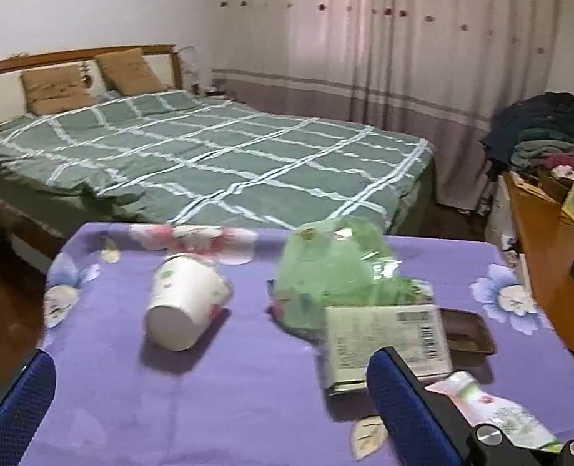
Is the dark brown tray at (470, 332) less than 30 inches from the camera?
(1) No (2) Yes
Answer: 2
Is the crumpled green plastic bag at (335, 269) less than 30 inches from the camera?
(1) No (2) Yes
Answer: 2
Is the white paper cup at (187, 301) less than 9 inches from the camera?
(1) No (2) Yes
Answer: 1
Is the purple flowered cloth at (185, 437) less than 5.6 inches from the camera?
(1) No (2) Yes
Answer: 1
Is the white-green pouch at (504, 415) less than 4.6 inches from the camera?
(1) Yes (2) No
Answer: 2
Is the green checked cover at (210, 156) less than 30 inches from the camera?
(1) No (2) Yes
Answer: 1
